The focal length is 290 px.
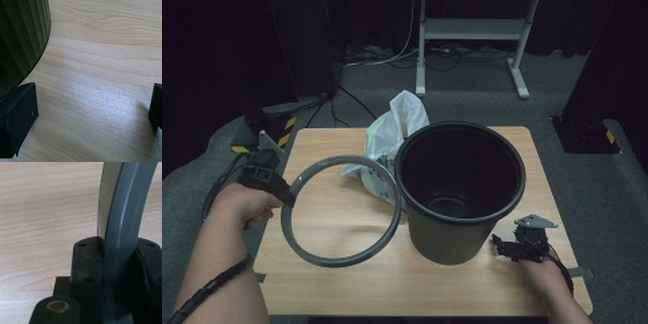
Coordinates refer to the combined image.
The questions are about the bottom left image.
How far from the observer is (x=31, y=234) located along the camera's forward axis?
0.268 m

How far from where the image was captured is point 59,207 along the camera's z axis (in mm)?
269

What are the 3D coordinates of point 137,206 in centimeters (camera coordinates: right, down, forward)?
(1.7, -1.1, 8.5)

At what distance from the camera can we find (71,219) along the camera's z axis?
0.272 m

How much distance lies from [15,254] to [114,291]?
19.2 cm

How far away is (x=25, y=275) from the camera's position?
273 mm

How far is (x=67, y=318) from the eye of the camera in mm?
67

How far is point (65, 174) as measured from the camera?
265 mm

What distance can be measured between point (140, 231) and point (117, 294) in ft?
0.664

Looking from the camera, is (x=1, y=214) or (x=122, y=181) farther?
(x=1, y=214)

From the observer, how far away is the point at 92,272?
0.080 meters

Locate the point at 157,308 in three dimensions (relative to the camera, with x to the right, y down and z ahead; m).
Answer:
(0.020, 0.017, 0.075)

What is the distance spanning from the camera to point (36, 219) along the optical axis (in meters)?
0.267

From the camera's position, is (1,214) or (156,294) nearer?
(156,294)

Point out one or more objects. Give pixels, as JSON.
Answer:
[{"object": "grey ring", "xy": [136, 186]}]

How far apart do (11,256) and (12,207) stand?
45 millimetres

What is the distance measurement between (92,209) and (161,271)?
19.9 cm
